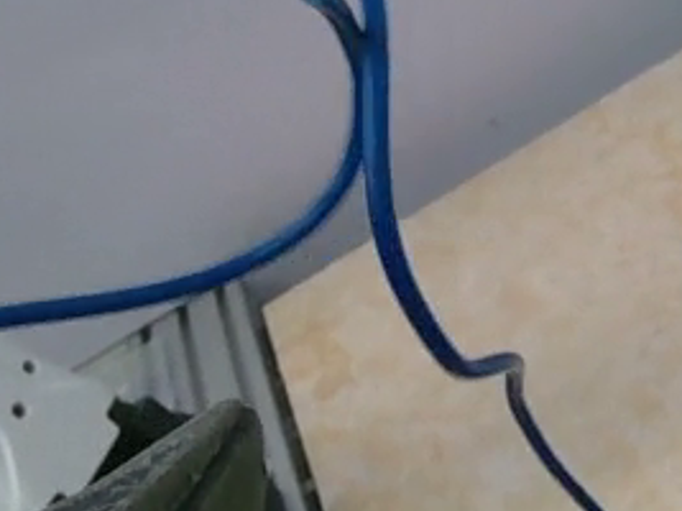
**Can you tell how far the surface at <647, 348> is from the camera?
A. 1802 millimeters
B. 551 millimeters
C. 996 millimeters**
B.

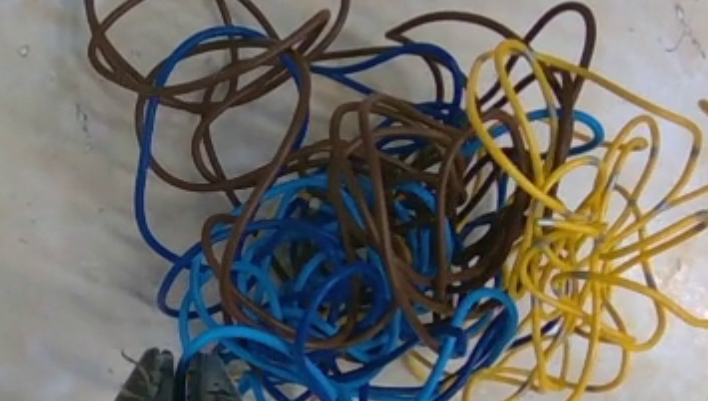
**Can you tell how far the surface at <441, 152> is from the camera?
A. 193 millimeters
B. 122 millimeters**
A.

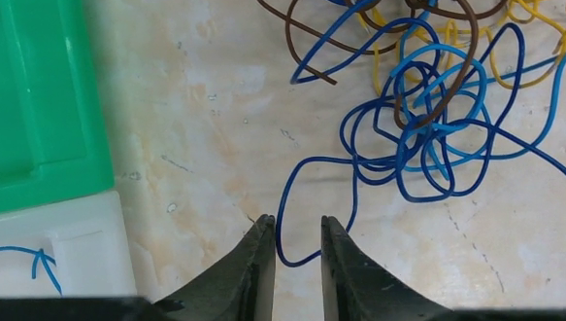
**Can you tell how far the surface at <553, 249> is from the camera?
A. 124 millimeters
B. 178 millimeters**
B.

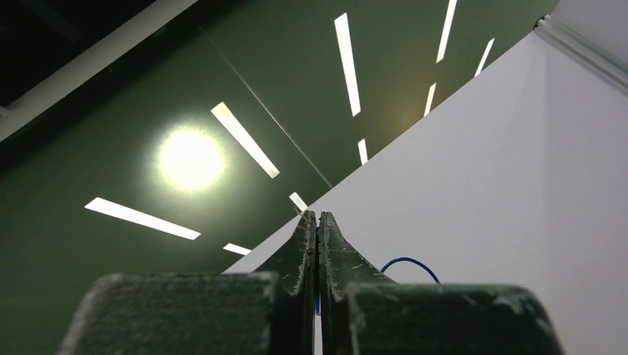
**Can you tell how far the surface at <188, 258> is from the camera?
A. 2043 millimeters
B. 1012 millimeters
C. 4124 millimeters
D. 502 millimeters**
B.

